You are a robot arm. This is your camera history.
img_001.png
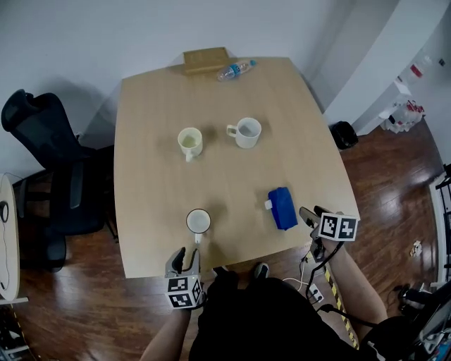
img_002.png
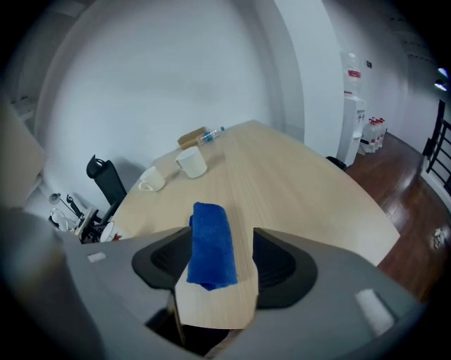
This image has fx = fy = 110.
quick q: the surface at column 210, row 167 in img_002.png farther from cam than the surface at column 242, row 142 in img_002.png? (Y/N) N
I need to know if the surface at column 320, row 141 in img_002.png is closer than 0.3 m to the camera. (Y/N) N
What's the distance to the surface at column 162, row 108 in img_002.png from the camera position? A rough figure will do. roughly 0.66 m
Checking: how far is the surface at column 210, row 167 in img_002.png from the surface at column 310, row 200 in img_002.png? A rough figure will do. roughly 0.35 m
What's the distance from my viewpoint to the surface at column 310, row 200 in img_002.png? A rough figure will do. roughly 0.19 m
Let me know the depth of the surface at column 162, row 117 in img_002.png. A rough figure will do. roughly 0.70 m
